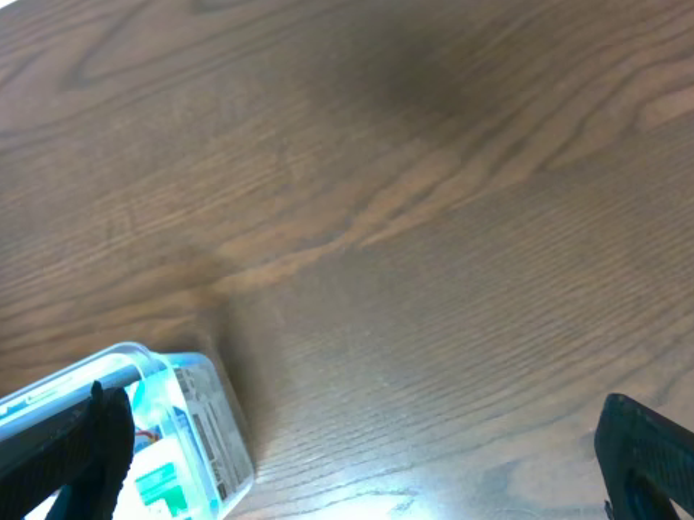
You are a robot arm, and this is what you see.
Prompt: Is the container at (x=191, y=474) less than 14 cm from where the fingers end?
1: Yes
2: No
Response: 2

